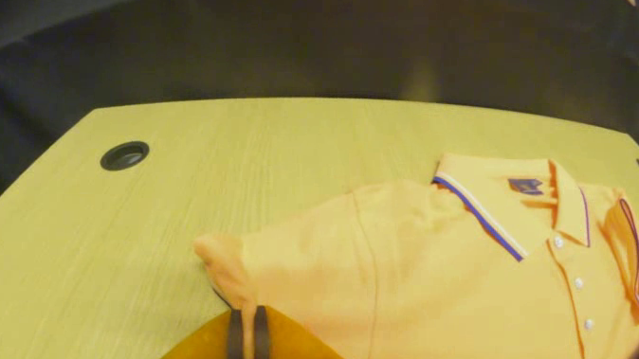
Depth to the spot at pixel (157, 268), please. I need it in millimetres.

About 172 millimetres from the camera.

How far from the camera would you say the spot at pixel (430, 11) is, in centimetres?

Around 31.4 centimetres.

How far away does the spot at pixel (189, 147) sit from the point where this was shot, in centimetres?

It's 29.2 centimetres away.

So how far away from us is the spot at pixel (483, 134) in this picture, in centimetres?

Somewhere near 34.8 centimetres.

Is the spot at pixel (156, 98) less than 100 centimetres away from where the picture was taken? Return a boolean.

True

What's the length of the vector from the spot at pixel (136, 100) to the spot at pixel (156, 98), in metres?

That's roughly 0.037 metres.

